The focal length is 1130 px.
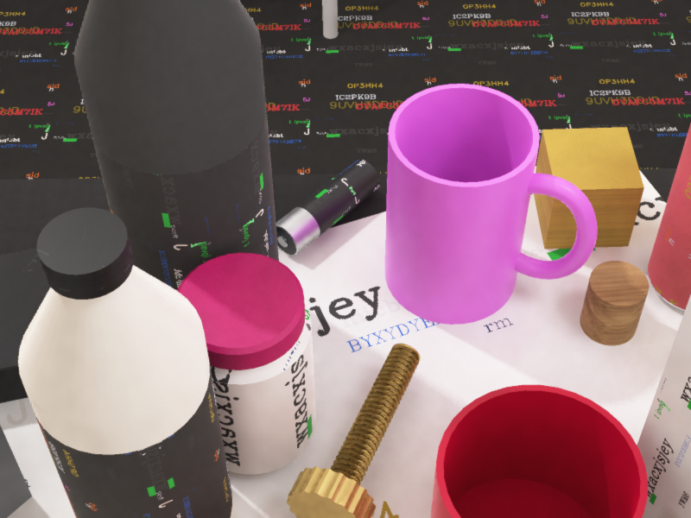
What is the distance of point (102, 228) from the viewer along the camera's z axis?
0.379 m

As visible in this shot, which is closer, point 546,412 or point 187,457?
point 187,457

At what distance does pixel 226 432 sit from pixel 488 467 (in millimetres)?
122

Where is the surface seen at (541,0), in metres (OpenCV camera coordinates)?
(0.382, -0.505, 2.203)

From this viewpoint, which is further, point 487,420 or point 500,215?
point 500,215

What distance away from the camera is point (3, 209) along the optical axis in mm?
659

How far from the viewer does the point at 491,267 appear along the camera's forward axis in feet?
1.869

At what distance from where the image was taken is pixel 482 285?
0.579m

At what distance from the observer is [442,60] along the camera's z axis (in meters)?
2.088

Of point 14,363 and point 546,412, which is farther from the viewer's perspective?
point 14,363

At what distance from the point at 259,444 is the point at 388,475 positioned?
68 millimetres

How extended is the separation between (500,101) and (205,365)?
0.735 feet

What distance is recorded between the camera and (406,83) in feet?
6.713

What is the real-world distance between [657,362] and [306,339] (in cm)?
20.1

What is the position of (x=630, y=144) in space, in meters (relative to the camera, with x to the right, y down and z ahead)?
(0.157, -0.063, 0.620)

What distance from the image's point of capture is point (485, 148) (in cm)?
59.2

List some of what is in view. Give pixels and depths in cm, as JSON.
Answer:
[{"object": "jar", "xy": [256, 357], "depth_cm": 47.0}, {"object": "bottle", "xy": [122, 381], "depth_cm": 39.4}]

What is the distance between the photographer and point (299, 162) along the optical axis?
6.282 feet
